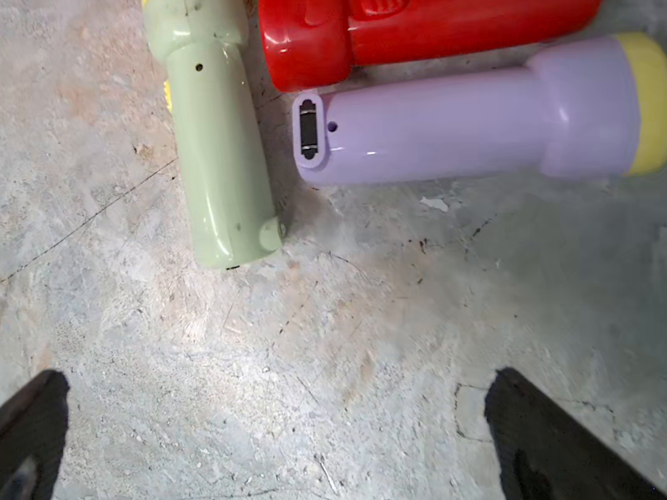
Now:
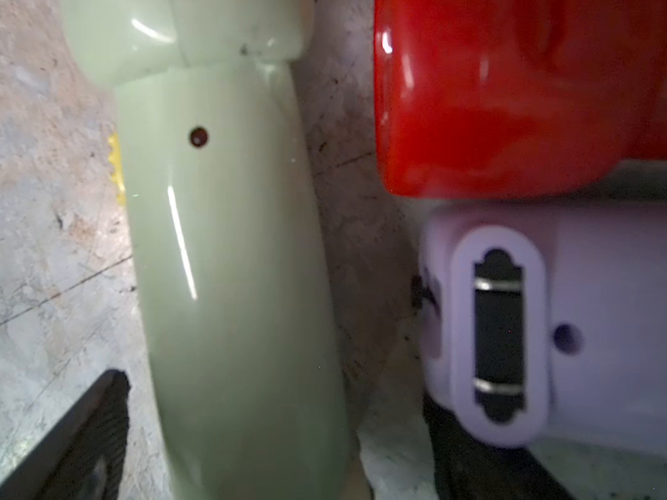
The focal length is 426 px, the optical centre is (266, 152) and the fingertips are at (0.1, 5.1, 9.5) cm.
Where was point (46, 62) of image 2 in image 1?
[129, 71]
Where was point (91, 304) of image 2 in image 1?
[151, 190]
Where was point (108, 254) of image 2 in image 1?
[160, 162]
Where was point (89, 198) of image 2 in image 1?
[150, 135]
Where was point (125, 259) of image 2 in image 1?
[169, 163]
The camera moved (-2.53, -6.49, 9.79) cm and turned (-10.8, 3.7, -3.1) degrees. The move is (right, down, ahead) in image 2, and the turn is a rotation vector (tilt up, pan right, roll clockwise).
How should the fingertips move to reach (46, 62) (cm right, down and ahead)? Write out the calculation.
Match in image 1: (129, 71)
Lens distortion: small
Corrected for the turn = (129, 71) rotated by (10.8, -3.7, 3.1) degrees = (96, -28)
Disparity in y = -28 - 62 = -90 px
Pixels from centre = -28 - 152 = -180 px
Depth = (focal length * move down - pixels from centre * move ahead) / disparity = (426 * (-6.49) - (-180) * 9.79) / (-90) = (-2764.74 - (-1762.2)) / (-90) = -1002.54 / (-90) = 11.1 cm
Right of the camera: about -5.8 cm
Down from the camera: about -2.2 cm
Offset = (right, down, depth) - fingertips = (-5.8, -2.2, 11.1) - (0.1, 5.1, 9.5) = (-5.9, -7.3, 1.6) cm
Between the fingers? no
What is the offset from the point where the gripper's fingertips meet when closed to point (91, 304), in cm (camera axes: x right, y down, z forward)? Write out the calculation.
Match in image 1: (151, 190)
Lens distortion: small
Corrected for the turn = (151, 190) rotated by (10.8, -3.7, 3.1) degrees = (121, 102)
Disparity in y = 102 - 304 = -202 px
Pixels from centre = 102 - 152 = -50 px
Depth = (focal length * move down - pixels from centre * move ahead) / disparity = (426 * (-6.49) - (-50) * 9.79) / (-202) = (-2764.74 - (-489.5)) / (-202) = -2275.24 / (-202) = 11.3 cm
Right of the camera: about -4.6 cm
Down from the camera: about 3.7 cm
Offset = (right, down, depth) - fingertips = (-4.6, 3.7, 11.3) - (0.1, 5.1, 9.5) = (-4.7, -1.4, 1.8) cm
Between the fingers? no
